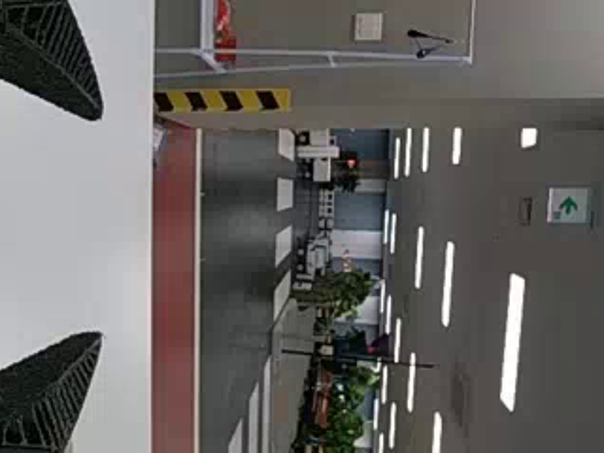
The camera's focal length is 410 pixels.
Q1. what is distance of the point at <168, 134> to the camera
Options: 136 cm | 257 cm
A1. 257 cm

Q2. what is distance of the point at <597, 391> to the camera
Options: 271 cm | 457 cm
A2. 271 cm

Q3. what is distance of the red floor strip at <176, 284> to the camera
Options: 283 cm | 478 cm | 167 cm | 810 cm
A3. 283 cm

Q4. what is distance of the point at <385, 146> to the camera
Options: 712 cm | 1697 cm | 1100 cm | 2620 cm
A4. 1100 cm

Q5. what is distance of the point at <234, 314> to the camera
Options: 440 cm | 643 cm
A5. 440 cm

